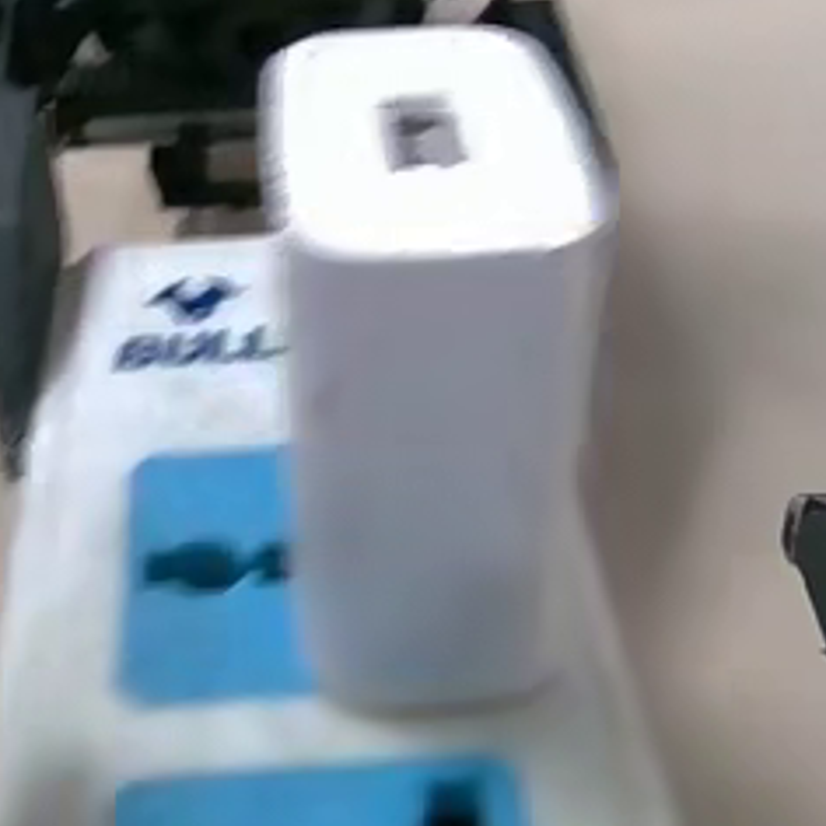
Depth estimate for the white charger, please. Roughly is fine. 100 millimetres
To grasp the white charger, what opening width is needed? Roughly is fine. 21 millimetres
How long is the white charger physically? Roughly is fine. 56 millimetres
